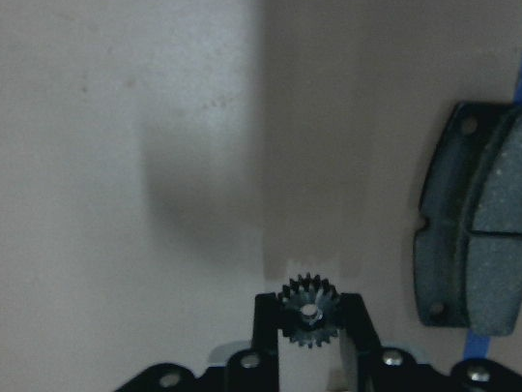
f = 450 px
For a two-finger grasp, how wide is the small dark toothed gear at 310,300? 1.9 centimetres.
